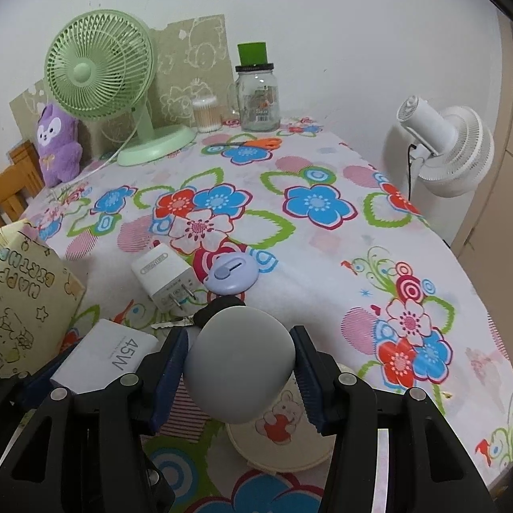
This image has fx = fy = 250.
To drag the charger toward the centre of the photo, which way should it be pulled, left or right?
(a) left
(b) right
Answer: (b) right
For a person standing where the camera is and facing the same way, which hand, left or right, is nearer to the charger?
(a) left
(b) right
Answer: (a) left
